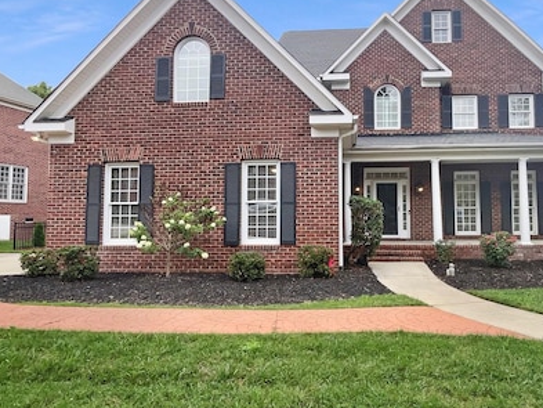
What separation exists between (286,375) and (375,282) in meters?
5.09

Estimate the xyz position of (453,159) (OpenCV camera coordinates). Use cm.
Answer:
(577, -139, 1210)

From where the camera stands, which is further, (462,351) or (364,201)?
(364,201)

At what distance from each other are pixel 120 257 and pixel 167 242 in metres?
1.62

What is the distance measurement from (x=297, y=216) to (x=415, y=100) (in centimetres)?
820

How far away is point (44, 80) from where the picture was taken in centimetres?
3977

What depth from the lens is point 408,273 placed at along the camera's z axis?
9.70 meters

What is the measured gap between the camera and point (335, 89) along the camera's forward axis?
15.3 m

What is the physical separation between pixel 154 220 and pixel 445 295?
267 inches

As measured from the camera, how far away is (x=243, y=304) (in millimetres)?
6851

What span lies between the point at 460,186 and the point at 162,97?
414 inches

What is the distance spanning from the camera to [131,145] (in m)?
10.4

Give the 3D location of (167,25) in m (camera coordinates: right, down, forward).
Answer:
(-2.47, -4.39, 10.49)

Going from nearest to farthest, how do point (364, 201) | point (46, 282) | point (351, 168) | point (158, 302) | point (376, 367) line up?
1. point (376, 367)
2. point (158, 302)
3. point (46, 282)
4. point (364, 201)
5. point (351, 168)

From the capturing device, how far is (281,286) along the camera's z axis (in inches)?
318

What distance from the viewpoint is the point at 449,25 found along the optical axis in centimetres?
1567

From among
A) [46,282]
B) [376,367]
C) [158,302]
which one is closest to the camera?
[376,367]

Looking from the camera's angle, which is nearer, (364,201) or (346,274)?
(346,274)

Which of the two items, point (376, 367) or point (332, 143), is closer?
point (376, 367)

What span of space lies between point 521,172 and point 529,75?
583 cm

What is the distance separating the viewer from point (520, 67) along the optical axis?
1488cm

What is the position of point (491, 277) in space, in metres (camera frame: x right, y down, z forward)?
(5.23, 1.75, 8.99)

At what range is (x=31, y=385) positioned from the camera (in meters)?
3.85
